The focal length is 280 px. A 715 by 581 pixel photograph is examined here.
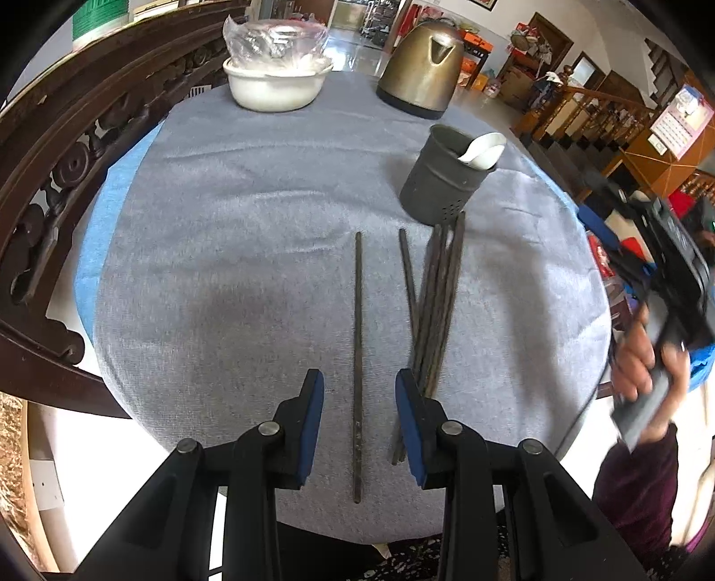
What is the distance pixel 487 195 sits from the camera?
368mm

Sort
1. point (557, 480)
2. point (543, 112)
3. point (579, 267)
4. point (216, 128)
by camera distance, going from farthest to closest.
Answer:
1. point (543, 112)
2. point (579, 267)
3. point (216, 128)
4. point (557, 480)

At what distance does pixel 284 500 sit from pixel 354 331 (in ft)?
0.48

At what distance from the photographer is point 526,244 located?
1.134 feet

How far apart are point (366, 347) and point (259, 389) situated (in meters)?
0.09

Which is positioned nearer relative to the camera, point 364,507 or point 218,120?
point 364,507

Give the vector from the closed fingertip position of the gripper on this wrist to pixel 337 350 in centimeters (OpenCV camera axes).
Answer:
(-1.5, 0.0, 8.4)

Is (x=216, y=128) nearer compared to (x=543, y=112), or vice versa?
(x=216, y=128)

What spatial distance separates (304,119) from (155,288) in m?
0.32

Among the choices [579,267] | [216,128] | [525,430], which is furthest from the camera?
[579,267]

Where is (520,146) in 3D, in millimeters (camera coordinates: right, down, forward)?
(1777, -1732, 2200)

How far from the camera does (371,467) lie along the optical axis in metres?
0.18

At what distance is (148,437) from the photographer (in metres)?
0.15

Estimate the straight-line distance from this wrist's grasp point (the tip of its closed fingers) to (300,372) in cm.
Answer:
8.3

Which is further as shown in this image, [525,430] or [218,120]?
[218,120]

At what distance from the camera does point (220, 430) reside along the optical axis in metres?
0.17

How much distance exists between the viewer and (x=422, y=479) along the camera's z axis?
2.44 inches

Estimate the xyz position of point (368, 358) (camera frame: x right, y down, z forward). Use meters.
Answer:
(0.010, 0.042, 0.219)

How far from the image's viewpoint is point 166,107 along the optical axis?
30.2cm

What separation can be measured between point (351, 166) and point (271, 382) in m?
0.27

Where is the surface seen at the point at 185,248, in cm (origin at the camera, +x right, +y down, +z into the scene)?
(-15.8, -5.3, 21.4)

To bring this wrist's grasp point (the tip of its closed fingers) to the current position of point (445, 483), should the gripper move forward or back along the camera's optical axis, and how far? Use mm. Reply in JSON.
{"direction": "back", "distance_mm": 69}

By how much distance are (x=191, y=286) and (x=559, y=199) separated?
664 millimetres

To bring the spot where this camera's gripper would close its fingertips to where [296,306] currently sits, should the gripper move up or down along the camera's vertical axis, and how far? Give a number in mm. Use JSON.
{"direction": "up", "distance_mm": 35}

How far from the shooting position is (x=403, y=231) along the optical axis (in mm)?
283

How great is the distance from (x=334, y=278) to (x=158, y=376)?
0.567ft

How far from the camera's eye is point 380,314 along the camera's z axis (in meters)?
0.24
